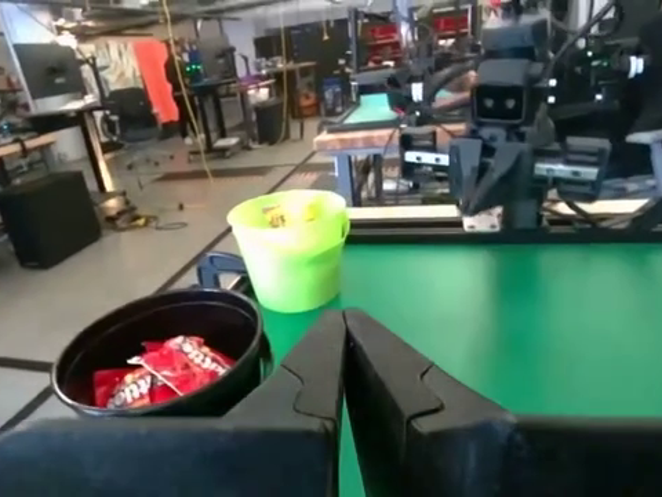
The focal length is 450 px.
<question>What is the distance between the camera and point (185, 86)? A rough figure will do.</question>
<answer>approx. 5.02 m</answer>
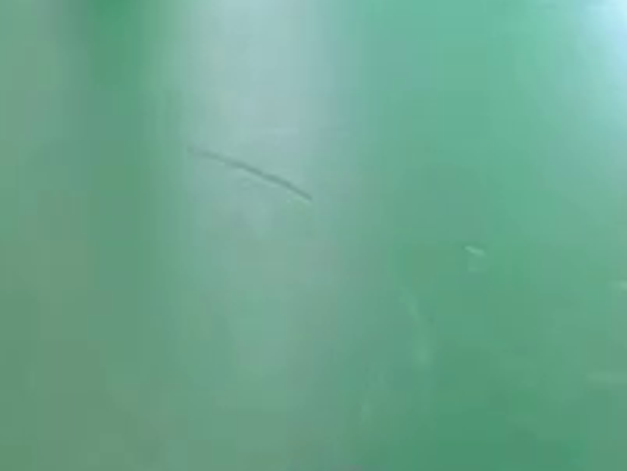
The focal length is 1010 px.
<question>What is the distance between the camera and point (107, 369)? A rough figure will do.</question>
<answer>approx. 0.20 m</answer>
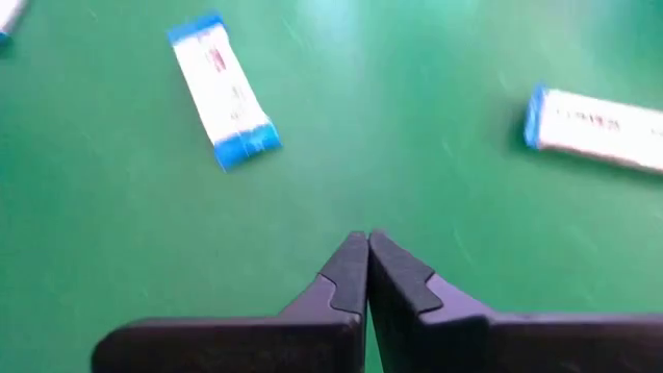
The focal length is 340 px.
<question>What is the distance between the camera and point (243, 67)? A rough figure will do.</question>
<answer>approx. 0.19 m</answer>
